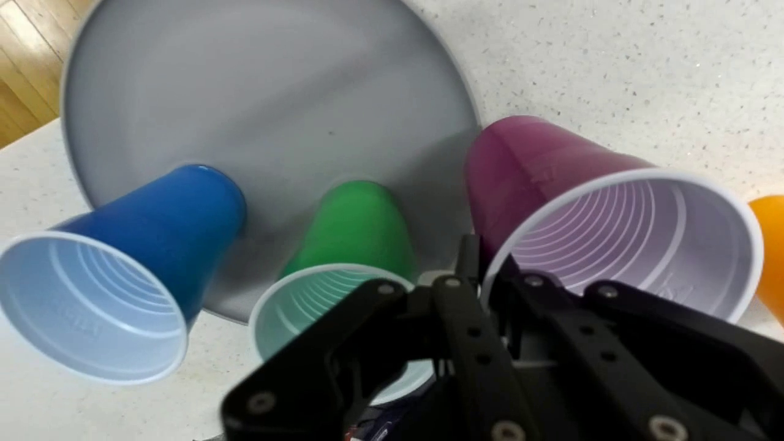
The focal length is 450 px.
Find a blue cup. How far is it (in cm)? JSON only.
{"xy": [105, 276], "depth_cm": 26.1}
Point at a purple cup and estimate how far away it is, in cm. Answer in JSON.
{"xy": [542, 192], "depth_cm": 14.2}
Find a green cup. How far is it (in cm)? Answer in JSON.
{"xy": [355, 250], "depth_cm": 20.7}
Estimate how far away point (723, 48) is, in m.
0.256
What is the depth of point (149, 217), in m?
0.222
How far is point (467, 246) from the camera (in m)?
0.155
